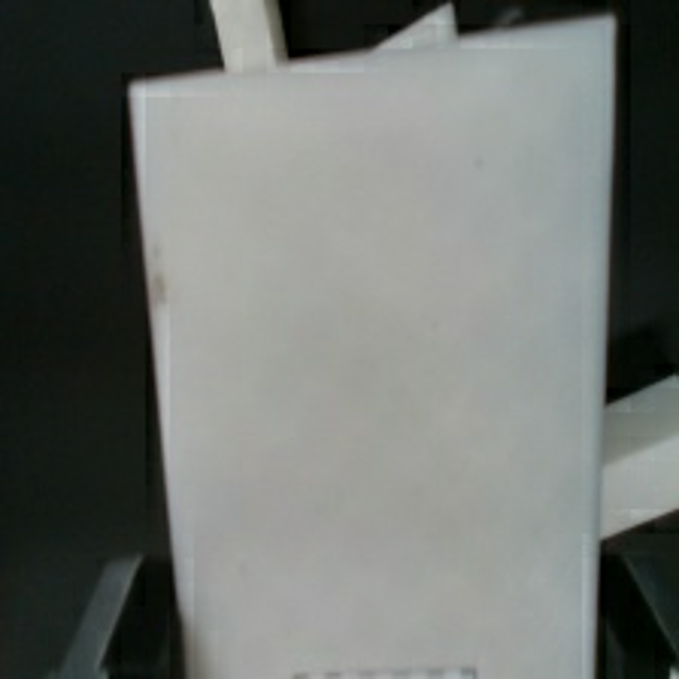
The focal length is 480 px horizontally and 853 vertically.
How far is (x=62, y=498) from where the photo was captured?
24.2 cm

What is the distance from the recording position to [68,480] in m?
0.241

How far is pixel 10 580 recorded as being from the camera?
0.252m

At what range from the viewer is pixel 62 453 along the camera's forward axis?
23.8 cm

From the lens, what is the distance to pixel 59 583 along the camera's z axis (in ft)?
0.820

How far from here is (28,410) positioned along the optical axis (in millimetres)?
235

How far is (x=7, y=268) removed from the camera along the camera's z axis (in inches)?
8.85

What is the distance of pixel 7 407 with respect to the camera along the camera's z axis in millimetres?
236
